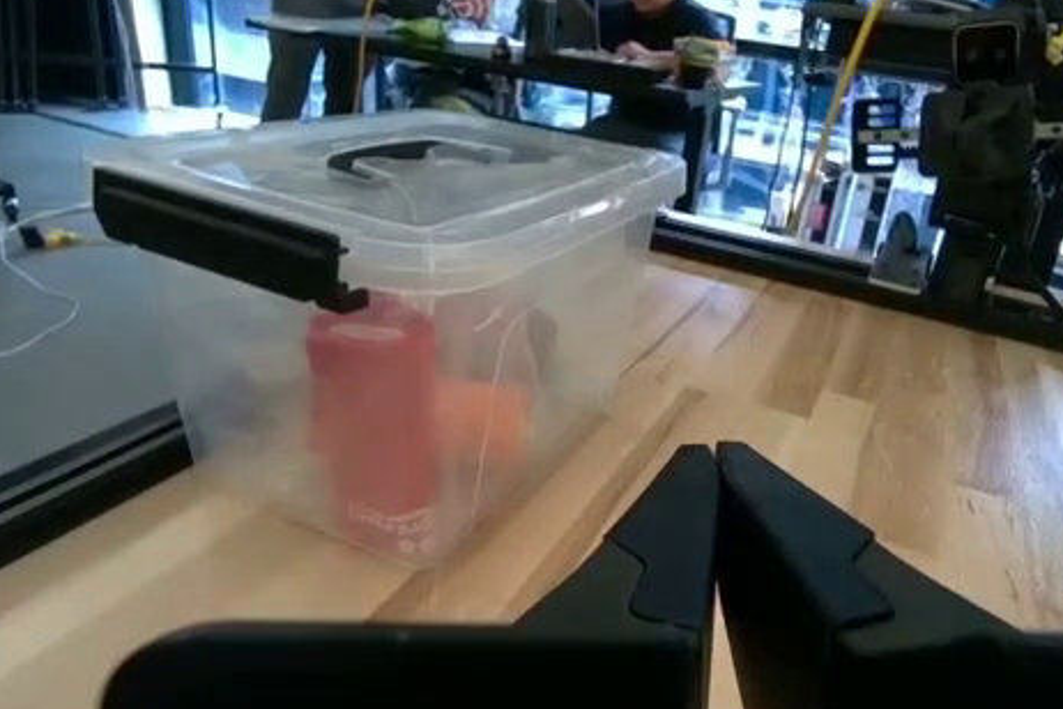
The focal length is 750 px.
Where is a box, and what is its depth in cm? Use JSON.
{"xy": [396, 252], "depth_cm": 23.9}
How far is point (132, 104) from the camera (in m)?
4.37
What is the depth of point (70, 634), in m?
0.27
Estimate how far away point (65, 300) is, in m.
2.22
